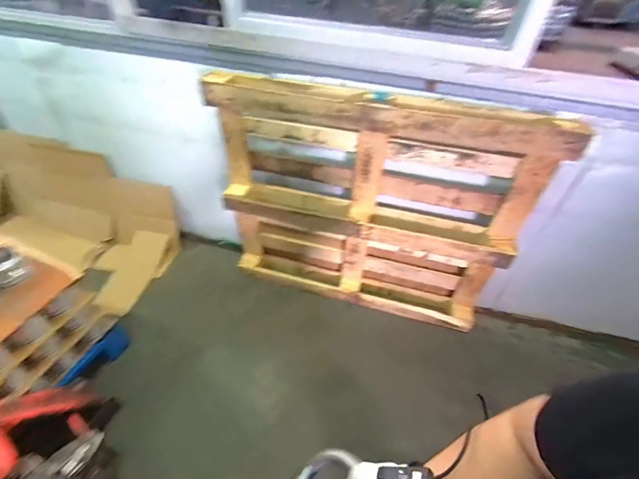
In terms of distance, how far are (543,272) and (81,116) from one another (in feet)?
7.547

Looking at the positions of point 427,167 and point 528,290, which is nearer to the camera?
point 427,167

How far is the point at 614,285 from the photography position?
1.528 m

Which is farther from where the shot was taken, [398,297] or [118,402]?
[398,297]

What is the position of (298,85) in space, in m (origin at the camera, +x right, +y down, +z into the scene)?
(-0.070, -0.524, 1.086)

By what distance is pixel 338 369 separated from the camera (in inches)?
57.35

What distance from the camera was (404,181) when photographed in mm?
1240

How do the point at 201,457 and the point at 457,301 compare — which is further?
the point at 457,301

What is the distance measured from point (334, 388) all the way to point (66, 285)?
3.692 feet

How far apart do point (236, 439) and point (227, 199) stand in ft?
3.252

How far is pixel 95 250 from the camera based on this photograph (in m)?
1.788

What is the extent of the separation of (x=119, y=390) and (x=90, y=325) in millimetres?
269

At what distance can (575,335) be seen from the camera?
5.106 ft

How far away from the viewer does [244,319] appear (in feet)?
4.951

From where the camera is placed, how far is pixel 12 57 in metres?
1.571

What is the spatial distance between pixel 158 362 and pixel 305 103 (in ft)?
3.823

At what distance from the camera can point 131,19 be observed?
121.5cm

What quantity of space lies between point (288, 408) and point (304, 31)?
148.3cm

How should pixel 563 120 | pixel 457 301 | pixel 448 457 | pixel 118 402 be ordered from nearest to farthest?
pixel 448 457 → pixel 563 120 → pixel 118 402 → pixel 457 301

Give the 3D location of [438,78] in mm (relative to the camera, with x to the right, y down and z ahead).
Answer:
(398, -541, 1068)

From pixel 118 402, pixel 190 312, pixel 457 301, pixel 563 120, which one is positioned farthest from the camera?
pixel 457 301

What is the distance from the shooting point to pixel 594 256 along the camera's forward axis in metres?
1.458

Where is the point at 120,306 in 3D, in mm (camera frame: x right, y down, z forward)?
(-1062, 356, 1705)
